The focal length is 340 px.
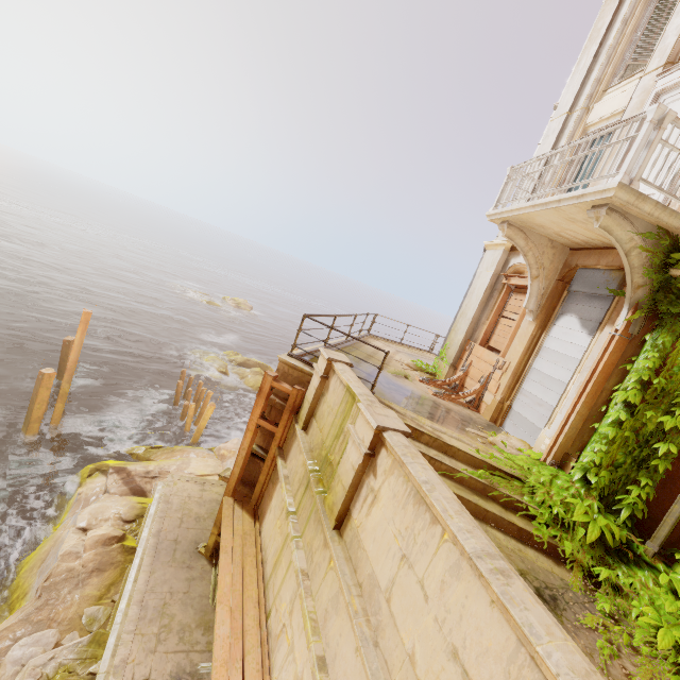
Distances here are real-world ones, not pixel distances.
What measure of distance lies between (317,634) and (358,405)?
261 cm

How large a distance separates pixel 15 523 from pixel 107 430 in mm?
5837

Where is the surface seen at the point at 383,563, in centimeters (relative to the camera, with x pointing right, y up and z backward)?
(43, -224, -341)

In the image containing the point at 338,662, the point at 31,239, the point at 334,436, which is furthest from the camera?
the point at 31,239

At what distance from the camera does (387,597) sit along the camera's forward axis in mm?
3217

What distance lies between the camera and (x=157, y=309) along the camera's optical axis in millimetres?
37594

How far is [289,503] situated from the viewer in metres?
5.71

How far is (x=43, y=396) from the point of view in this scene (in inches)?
511

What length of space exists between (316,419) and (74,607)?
691 centimetres

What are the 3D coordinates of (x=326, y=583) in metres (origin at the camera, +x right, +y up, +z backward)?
(-0.16, -2.91, -4.06)

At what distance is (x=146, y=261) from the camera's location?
62312mm

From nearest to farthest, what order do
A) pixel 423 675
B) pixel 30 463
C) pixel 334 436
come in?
pixel 423 675
pixel 334 436
pixel 30 463

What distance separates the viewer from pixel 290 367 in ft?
24.0

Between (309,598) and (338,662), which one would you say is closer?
(338,662)

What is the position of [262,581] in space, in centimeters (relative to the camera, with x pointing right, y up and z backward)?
(-136, -428, -602)

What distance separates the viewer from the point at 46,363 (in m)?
19.8

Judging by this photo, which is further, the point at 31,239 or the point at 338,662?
the point at 31,239

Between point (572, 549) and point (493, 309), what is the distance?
22.3ft

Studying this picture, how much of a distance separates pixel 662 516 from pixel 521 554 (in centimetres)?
255

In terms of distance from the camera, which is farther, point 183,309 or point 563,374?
point 183,309

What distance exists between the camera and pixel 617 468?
550cm

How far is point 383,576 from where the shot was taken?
3355 millimetres

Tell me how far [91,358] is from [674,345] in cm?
2747
